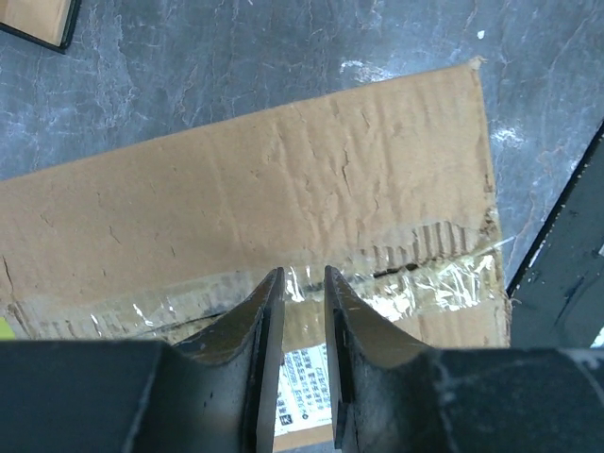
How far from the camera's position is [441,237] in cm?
18.5

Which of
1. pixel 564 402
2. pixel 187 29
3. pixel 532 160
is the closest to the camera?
pixel 564 402

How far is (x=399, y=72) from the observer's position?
342mm

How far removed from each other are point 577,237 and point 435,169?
30.8cm

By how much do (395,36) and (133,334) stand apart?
0.320m

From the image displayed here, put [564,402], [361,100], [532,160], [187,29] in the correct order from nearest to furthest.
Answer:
[564,402] → [361,100] → [187,29] → [532,160]

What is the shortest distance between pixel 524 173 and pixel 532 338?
0.615 ft

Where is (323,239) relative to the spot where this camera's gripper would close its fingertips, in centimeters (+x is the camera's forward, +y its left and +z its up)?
(3.3, -0.9, 1.3)

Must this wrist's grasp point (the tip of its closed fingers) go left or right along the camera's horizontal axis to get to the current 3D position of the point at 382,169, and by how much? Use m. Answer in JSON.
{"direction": "right", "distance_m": 0.037}

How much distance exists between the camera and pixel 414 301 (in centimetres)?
19.4

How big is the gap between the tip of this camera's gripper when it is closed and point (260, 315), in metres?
0.051

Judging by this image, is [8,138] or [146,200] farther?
[8,138]

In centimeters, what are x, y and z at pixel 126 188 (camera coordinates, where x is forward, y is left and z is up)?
(17.4, 8.6, 1.9)

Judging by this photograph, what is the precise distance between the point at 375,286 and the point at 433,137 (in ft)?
0.258

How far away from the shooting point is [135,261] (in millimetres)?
183

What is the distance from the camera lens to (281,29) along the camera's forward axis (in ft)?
1.081

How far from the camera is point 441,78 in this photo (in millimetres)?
167

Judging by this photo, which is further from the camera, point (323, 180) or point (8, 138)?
point (8, 138)

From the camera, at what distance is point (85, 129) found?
0.344 metres

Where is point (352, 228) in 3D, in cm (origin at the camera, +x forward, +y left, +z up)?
(18.1, -2.2, 0.0)

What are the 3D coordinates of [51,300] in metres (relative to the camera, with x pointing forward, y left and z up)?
(0.188, 0.131, -0.037)

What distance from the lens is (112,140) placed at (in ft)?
1.139

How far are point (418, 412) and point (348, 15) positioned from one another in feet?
1.169

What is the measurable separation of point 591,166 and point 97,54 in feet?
1.594

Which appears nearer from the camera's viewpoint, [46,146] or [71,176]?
[71,176]

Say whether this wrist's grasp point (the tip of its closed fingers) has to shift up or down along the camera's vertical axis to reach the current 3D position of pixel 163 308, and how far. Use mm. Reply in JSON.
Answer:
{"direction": "down", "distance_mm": 22}

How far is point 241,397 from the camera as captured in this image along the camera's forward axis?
7.3 cm
